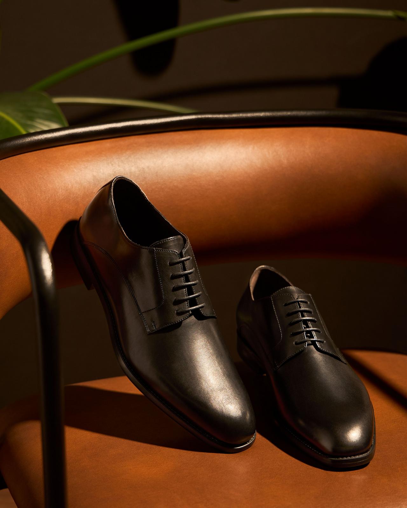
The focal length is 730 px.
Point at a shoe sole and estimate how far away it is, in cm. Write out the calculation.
Position in the image: (123, 363)
Opposite edges: (71, 247), (227, 452)
Apparent span = sqrt((227 - 71)^2 + (452 - 247)^2) = 258 px
Physical span ≈ 21.8 cm
Distance = focal length * physical span / apparent span = 730 * 21.8 / 258 = 61.7 cm
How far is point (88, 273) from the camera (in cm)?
66.3
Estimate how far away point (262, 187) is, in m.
0.74
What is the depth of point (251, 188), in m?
0.73
